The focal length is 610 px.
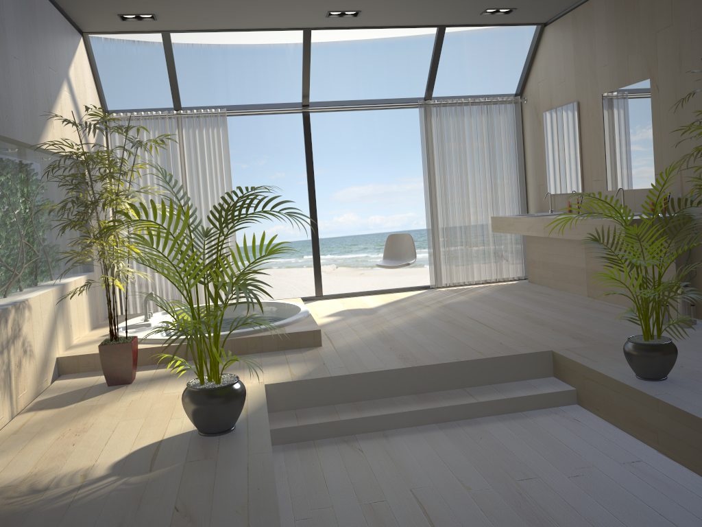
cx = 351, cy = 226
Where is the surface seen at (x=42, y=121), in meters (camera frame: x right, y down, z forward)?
(-2.15, -0.73, 4.22)

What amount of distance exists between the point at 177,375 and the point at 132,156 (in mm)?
3024

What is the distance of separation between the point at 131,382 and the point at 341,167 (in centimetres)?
1346

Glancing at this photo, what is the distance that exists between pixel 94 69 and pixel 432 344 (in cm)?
413

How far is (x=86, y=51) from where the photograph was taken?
566 centimetres

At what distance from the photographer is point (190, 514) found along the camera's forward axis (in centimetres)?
210

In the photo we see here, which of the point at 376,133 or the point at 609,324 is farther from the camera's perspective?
the point at 376,133

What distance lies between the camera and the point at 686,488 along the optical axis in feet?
8.39

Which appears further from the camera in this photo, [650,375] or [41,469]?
[650,375]

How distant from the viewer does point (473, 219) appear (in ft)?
22.4

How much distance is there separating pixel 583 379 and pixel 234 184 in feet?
45.4

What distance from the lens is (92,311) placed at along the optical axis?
517 cm

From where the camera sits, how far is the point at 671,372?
10.7 ft

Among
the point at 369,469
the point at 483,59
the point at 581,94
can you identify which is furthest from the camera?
the point at 483,59

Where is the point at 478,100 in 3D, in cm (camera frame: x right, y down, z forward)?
(143, -142, 680)

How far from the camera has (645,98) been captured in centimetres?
487

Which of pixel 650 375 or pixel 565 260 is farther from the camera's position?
pixel 565 260

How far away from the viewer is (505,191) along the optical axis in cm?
689

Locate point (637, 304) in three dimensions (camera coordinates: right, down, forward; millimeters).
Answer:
(1596, 429, 3375)

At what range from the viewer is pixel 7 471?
8.46 feet

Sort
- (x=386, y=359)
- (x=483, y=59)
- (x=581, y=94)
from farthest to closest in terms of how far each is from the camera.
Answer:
(x=483, y=59), (x=581, y=94), (x=386, y=359)

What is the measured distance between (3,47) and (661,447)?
4.20 m

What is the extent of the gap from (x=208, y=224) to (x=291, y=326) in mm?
2122
